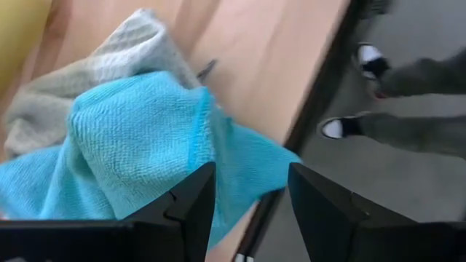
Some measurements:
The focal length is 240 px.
Prompt: Distance-wise, which is closer to the fingertips: the grey towel at (54, 100) or the turquoise towel at (138, 157)?
Response: The turquoise towel.

